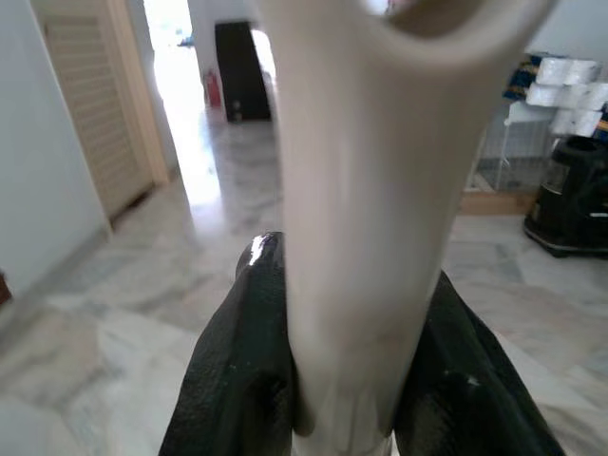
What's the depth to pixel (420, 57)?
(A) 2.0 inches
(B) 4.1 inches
A
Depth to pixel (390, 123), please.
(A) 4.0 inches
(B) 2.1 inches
B
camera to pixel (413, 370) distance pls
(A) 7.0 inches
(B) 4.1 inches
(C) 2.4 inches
C
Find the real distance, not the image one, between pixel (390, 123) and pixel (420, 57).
0.4 inches
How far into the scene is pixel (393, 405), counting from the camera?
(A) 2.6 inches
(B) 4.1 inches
A
